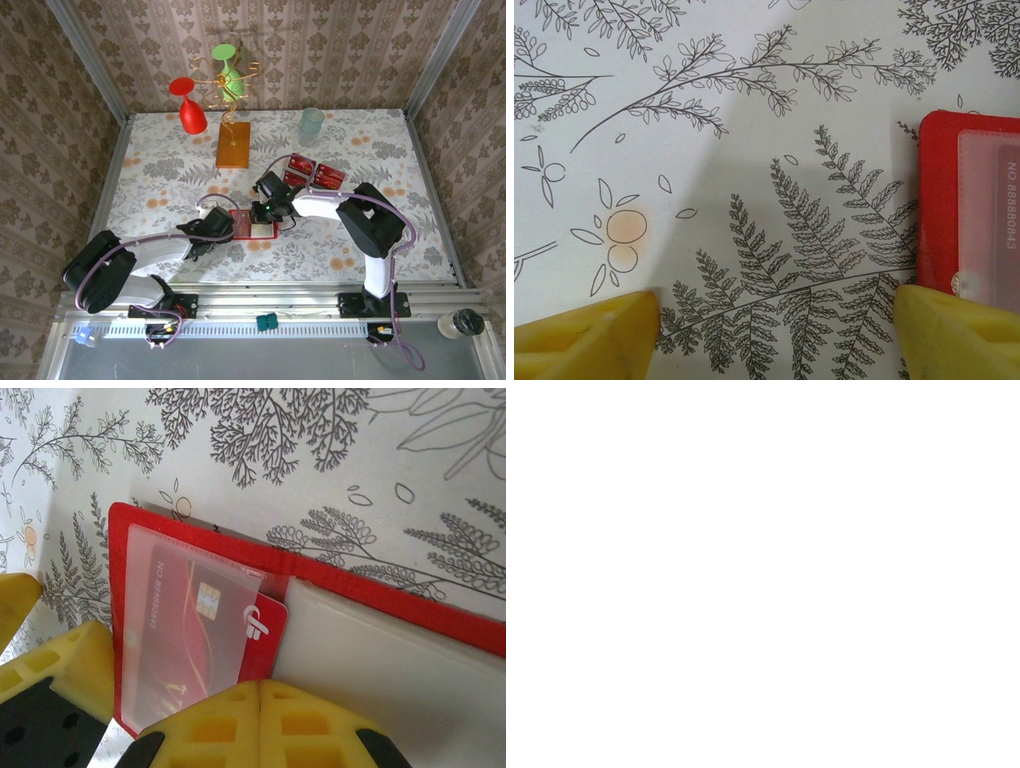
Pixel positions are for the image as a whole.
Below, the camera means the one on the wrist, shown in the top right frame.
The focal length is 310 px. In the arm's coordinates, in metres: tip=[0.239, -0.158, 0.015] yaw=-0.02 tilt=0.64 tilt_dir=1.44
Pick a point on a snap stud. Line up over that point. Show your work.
Snap stud: at (962, 280)
Going straight down, the gripper lands at: (774, 301)
Gap right in the image ≈ 0.058 m
Gap up in the image ≈ 0.005 m
Image right, in the arm's axes = (cos(yaw), sin(yaw)) = (cos(-0.02), sin(-0.02)) = (1.000, -0.020)
Image up, in the arm's axes = (-sin(yaw), cos(yaw)) = (0.020, 1.000)
Move = gap right × image right + gap up × image up = 0.058 × (1.000, -0.020) + 0.005 × (0.020, 1.000) = (0.058, 0.004) m
Target = tip + move = (0.239, -0.158) + (0.058, 0.004) = (0.297, -0.154) m
Distance to move = √(0.058² + 0.004²) = 0.058 m
Already lined up (within 0.02 m)? 0.058 ≥ 0.02, so no
